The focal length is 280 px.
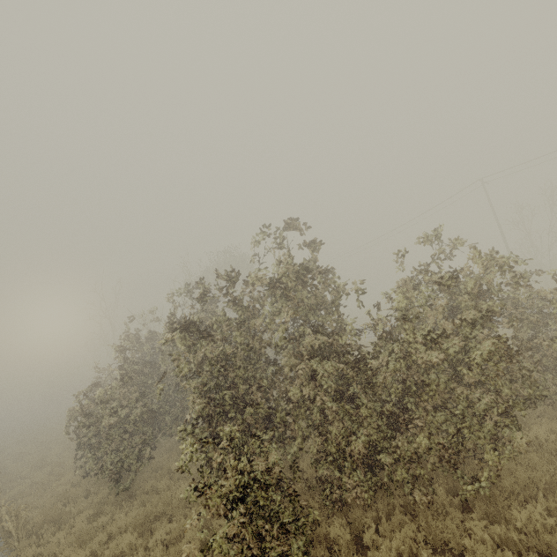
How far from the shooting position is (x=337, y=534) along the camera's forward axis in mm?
5803

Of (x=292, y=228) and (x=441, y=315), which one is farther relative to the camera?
(x=292, y=228)

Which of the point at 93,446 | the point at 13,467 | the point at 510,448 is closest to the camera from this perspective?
the point at 510,448

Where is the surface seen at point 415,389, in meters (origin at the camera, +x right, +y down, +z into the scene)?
(3.06, 2.49, 6.29)

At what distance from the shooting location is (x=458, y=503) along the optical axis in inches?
236

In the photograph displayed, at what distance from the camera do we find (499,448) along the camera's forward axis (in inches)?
239

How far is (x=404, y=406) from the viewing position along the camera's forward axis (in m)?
6.81

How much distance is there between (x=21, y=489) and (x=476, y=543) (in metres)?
19.2

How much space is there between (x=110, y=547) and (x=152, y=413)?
442cm

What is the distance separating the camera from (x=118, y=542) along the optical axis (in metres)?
7.63

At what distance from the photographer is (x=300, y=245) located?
9145mm

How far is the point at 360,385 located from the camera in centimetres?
644

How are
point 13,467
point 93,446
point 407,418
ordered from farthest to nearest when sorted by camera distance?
1. point 13,467
2. point 93,446
3. point 407,418

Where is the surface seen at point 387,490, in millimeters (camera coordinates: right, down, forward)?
(2290, 4466, 5916)

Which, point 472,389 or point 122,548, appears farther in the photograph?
point 122,548

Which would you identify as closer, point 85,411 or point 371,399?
point 371,399

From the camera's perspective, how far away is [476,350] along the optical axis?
5.68 meters

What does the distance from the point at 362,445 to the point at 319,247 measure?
544 centimetres

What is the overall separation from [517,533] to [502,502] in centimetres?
50

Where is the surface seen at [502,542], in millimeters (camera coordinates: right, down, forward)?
(3999, 4714, 5011)

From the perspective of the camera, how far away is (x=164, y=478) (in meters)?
10.8

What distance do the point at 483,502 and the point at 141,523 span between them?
894 cm

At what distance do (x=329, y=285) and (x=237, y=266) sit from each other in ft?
81.2
